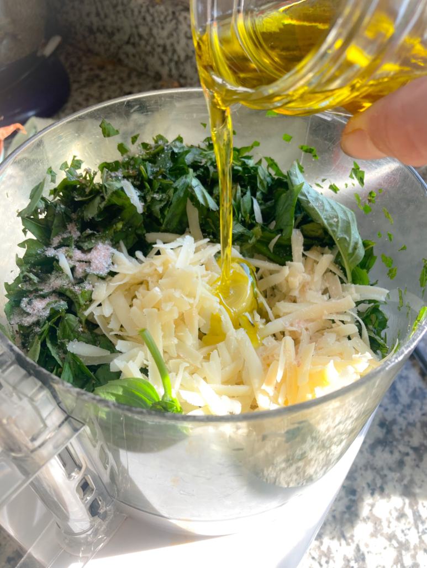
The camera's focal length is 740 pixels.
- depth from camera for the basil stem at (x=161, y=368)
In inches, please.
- roughly 11.1 inches
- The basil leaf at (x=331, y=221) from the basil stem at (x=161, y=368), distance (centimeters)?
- roughly 11.0 centimeters
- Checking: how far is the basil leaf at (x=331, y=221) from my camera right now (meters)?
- roughly 0.338 meters
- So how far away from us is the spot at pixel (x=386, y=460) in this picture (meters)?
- roughly 0.344 meters
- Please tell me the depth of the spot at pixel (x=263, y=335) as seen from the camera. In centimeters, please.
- roughly 31.9 centimeters
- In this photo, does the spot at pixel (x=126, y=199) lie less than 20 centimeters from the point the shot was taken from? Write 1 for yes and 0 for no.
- 0
